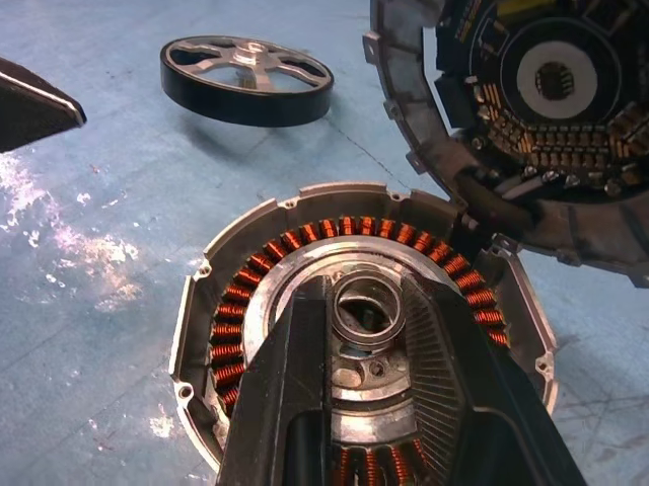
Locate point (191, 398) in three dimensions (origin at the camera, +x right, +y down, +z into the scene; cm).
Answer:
(-3.0, 3.6, 9.2)

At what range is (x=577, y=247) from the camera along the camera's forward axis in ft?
0.325

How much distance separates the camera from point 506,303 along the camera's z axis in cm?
11.3

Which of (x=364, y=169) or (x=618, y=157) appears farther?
(x=364, y=169)

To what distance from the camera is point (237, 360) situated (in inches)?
4.14

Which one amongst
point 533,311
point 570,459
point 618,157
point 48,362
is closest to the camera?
point 570,459

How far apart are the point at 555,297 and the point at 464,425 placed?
0.344 ft

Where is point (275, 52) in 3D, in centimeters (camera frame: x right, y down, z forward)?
(-2.6, -11.5, 23.7)

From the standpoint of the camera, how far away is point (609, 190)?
0.279 feet

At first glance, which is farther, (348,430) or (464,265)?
(464,265)

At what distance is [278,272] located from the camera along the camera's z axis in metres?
0.119

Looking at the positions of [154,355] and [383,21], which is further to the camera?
[154,355]

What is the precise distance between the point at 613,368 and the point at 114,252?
18.3cm

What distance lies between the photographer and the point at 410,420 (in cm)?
9.1

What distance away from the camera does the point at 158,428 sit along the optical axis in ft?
0.388

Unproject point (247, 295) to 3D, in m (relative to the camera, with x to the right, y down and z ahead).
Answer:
(-0.021, 0.015, 0.116)

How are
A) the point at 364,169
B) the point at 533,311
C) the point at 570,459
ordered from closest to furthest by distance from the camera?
the point at 570,459
the point at 533,311
the point at 364,169

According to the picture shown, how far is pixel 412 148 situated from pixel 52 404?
13.6 centimetres

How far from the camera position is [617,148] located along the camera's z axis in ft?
0.262

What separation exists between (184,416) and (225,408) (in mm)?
10

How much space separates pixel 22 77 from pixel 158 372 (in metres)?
0.093

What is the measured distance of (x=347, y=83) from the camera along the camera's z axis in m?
0.252

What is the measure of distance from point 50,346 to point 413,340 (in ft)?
0.398
